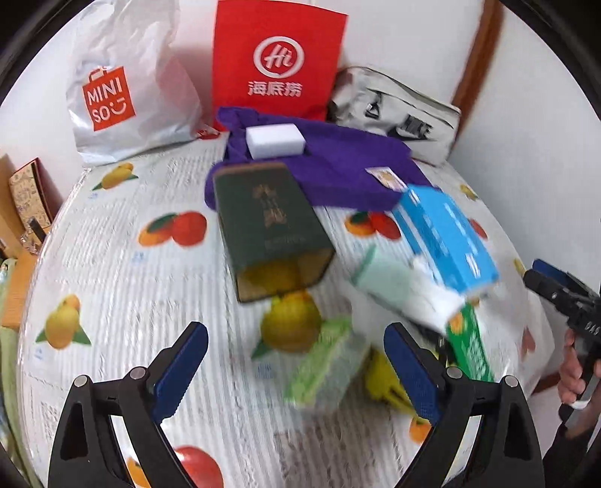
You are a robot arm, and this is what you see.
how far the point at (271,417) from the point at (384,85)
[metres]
0.556
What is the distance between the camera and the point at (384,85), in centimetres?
34.6
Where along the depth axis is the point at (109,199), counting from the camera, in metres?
0.240
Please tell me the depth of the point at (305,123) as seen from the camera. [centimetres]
37.7
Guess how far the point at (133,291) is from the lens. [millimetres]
182
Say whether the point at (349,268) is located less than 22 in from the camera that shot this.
yes
